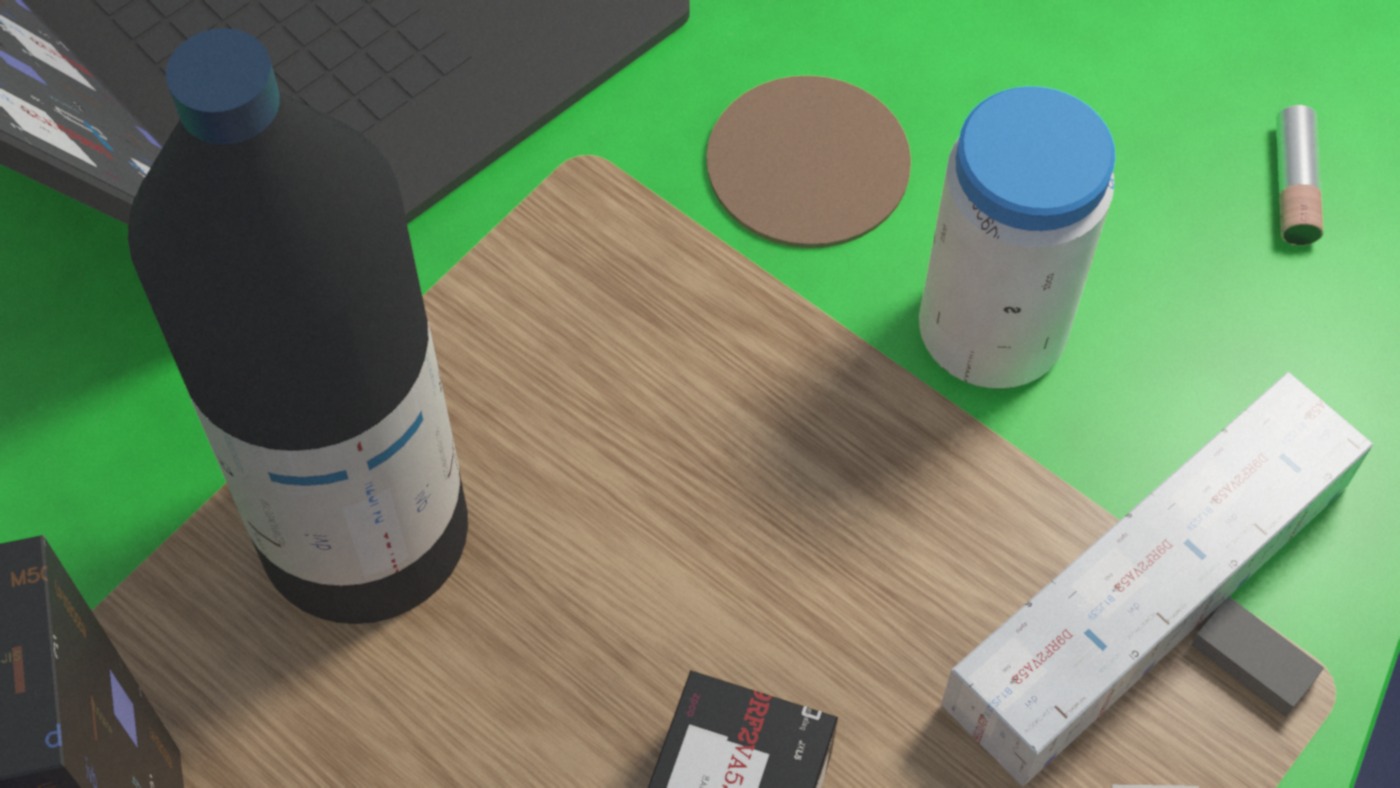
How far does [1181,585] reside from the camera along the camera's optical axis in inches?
32.79

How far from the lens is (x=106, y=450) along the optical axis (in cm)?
90.5

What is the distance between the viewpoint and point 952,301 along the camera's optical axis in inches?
34.40

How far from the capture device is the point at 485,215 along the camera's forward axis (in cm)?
96.3

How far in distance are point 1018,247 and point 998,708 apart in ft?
0.578

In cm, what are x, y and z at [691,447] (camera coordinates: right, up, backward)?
(-0.4, -2.3, -90.6)

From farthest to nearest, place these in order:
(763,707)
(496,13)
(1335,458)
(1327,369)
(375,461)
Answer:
(496,13), (1327,369), (1335,458), (763,707), (375,461)

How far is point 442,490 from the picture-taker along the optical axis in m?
0.821

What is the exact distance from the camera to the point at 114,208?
2.624 feet

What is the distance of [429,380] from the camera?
760 millimetres

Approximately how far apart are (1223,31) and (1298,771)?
1.204ft

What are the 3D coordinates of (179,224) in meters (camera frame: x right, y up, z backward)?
(-0.158, 0.052, -0.647)

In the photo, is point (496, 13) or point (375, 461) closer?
point (375, 461)

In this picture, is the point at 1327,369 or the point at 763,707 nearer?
the point at 763,707

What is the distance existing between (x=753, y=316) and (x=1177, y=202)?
203 millimetres

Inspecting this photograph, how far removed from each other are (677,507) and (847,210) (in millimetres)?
166

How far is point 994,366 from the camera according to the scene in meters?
0.898

